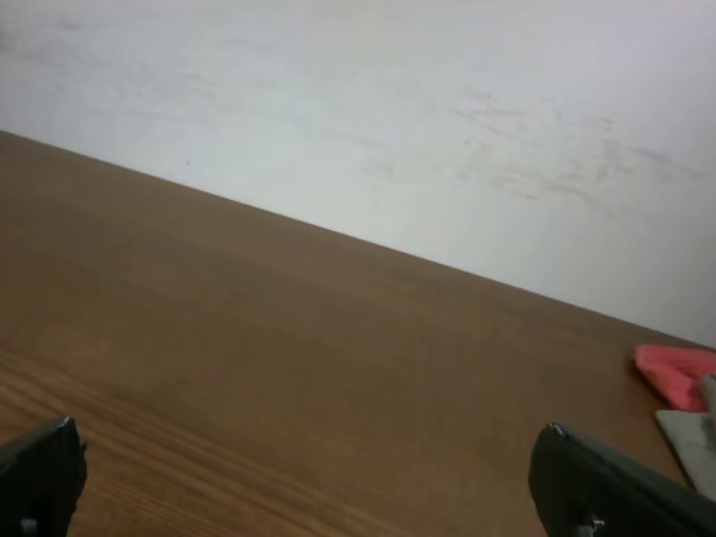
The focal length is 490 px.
Looking from the camera, how much further away is point (x=109, y=66) than point (x=245, y=269)?
A) 10.3 centimeters B) 20.8 centimeters

A

In terms of distance to the camera, which is greater: point (x=73, y=315) or point (x=658, y=373)?
A) point (x=73, y=315) B) point (x=658, y=373)

B

Depth check: which is nearer the camera, point (x=266, y=48) or point (x=537, y=361)?
A) point (x=266, y=48) B) point (x=537, y=361)

B

What is the Euclidean distance between point (x=245, y=269) and point (x=658, y=373)?
A) 21.5 centimeters B) 41.8 centimeters

B

